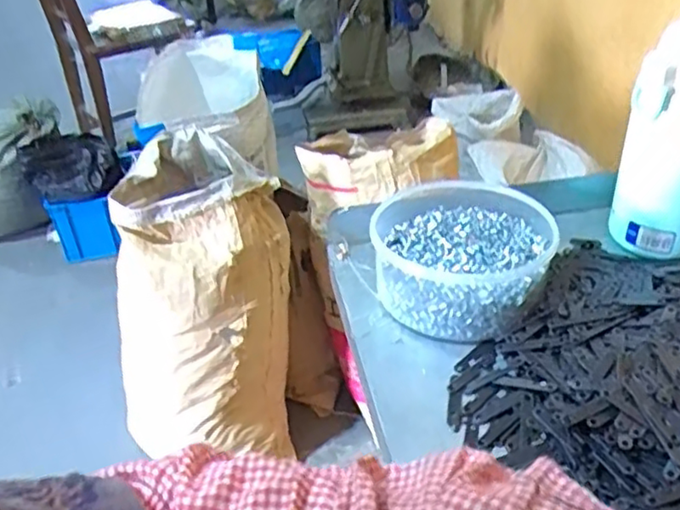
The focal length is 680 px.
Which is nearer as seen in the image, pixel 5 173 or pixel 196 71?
pixel 196 71

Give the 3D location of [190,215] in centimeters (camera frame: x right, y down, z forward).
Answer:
(-26.8, -7.1, 123.9)

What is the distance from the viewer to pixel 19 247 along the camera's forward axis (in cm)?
221.5

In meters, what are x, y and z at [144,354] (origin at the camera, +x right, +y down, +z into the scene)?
(-0.373, 0.191, 1.316)

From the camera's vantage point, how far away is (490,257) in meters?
0.545

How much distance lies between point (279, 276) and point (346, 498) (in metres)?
1.033

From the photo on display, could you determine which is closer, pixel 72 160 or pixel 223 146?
pixel 223 146

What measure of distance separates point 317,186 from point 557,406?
1055 mm

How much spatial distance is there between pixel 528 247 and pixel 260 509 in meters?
0.344

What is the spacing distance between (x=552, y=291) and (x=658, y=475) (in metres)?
0.193

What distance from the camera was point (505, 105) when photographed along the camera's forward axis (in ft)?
7.604

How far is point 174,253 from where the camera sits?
1.227 meters

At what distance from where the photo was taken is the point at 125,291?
1.299m

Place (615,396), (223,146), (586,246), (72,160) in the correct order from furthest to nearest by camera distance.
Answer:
(72,160)
(223,146)
(586,246)
(615,396)

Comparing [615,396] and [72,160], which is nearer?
[615,396]

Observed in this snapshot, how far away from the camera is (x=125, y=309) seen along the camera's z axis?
1324 millimetres

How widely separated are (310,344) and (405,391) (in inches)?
45.94

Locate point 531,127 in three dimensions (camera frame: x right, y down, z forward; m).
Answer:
(0.758, -0.503, 2.641)

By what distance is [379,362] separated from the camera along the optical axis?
0.518m

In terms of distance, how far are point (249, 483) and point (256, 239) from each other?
0.969m

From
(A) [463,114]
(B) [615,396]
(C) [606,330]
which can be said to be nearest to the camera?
(B) [615,396]

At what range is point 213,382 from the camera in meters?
1.303

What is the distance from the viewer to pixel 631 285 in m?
0.539
